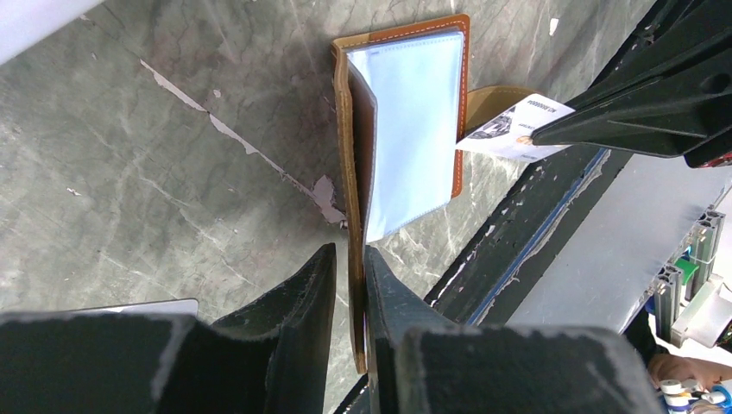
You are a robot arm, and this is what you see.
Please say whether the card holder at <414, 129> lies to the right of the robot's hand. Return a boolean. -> true
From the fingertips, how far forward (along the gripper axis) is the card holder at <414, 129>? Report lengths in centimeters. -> 6.6 cm more.
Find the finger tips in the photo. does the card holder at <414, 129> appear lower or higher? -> The card holder at <414, 129> is higher in the photo.
